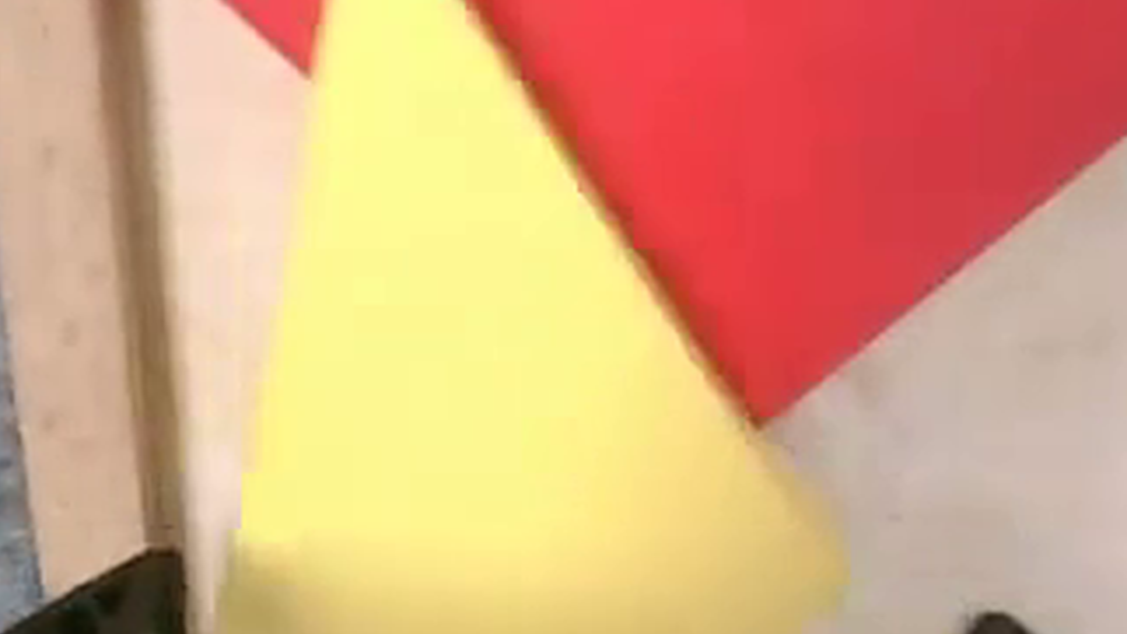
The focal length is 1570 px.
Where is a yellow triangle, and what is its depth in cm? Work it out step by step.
Pixel: (474, 464)
Edges: (260, 382), (804, 486)
Apparent size = √((804 - 260)² + (486 - 382)²) = 554 px
True size ≈ 4.5 cm
Distance from the camera = focal length · true size / apparent size = 1570 · 4.5 / 554 = 12.8 cm
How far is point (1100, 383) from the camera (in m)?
0.136
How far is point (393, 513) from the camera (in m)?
0.130
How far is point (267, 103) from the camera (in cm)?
12.5
